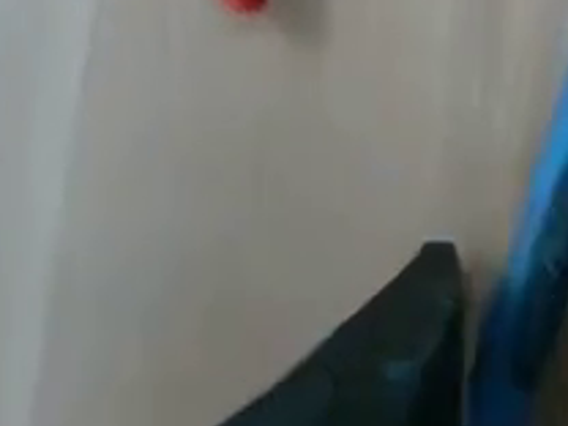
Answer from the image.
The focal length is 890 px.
Distance from camera to the point at column 517, row 17: does it exceed 5 cm?
=> Yep
Depth to the point at column 157, row 397, please. I need it in cm.
=> 11.2 cm, roughly.
So how far away from us is the point at column 69, row 25 in this picture, in cm?
=> Approximately 11.7 cm.
Looking at this photo, what's the depth of the point at column 528, row 293, in cm?
=> Around 9.5 cm.
Where along the depth axis is the point at column 473, row 4, counting from the camera, in cm?
=> It's 10.6 cm away.
